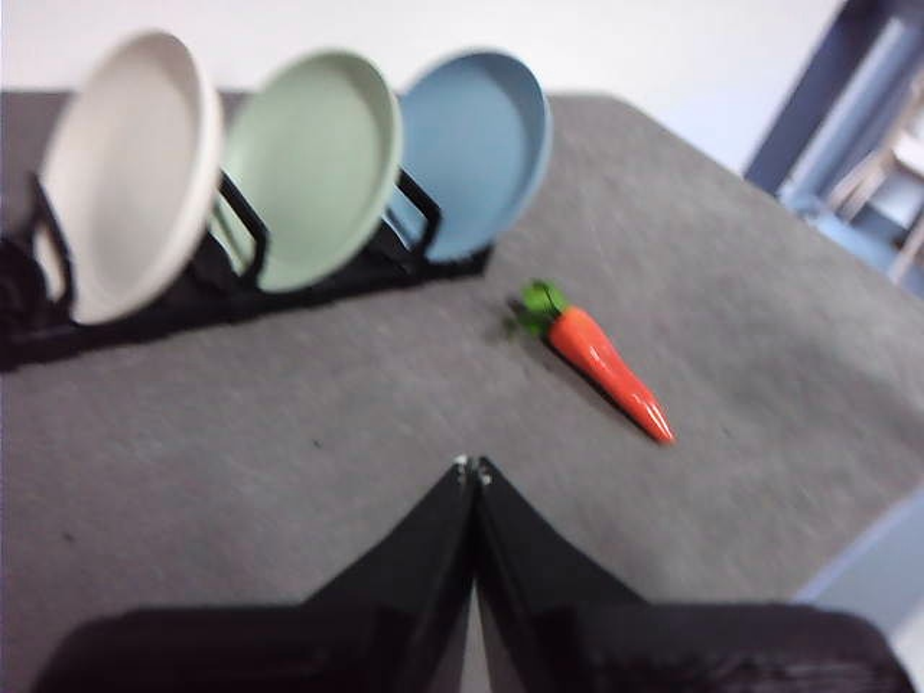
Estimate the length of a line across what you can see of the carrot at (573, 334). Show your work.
Physical size ≈ 16.2 cm
Endpoints: (524, 290), (663, 414)
Size in pixels = √((663 − 524)² + (414 − 290)²) = 186 px
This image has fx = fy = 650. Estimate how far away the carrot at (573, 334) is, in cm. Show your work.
Distance = focal length × physical size ÷ size in pixels = 650 × 16.2 ÷ 186 = 56.6 cm
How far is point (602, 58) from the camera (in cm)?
112.1
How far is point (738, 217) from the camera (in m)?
0.913
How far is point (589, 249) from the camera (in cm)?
73.6
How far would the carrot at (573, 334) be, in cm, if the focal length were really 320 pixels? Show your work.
Distance = focal length × physical size ÷ size in pixels = 320 × 16.2 ÷ 186 = 27.9 cm
